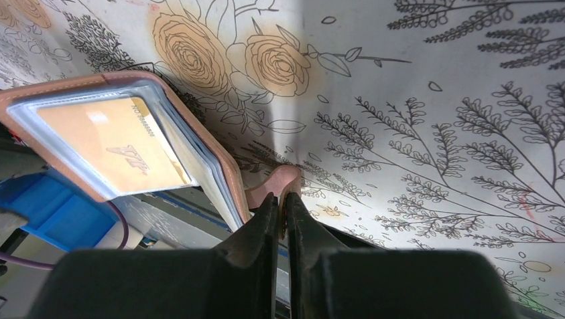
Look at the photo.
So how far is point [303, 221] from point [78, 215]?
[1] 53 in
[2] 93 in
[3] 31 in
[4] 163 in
3
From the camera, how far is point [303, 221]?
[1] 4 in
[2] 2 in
1
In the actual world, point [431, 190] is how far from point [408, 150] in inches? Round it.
1 in
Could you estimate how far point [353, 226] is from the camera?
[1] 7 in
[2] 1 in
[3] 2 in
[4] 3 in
1
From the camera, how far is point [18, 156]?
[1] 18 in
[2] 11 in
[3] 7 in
3
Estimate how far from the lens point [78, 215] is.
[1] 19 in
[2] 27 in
2
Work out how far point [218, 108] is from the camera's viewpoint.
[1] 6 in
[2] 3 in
1
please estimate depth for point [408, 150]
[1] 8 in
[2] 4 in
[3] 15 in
2
